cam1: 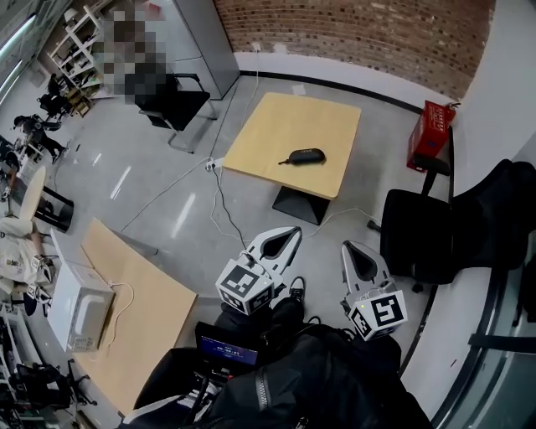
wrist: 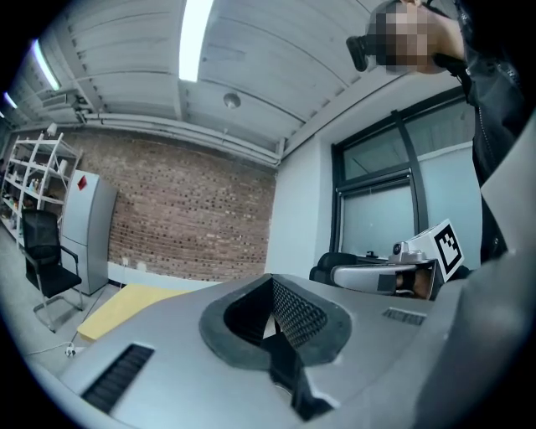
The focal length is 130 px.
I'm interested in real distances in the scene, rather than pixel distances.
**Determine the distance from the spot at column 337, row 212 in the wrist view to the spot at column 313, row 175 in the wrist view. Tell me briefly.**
Straight line: 0.56 metres.

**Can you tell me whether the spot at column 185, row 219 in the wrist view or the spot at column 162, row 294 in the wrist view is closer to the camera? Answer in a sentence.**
I'd say the spot at column 162, row 294 in the wrist view.

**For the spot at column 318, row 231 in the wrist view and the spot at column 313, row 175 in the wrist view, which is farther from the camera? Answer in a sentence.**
The spot at column 313, row 175 in the wrist view is farther.

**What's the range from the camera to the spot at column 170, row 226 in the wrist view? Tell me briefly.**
Around 1.56 metres.

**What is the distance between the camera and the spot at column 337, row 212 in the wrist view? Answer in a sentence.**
The depth is 1.40 metres.

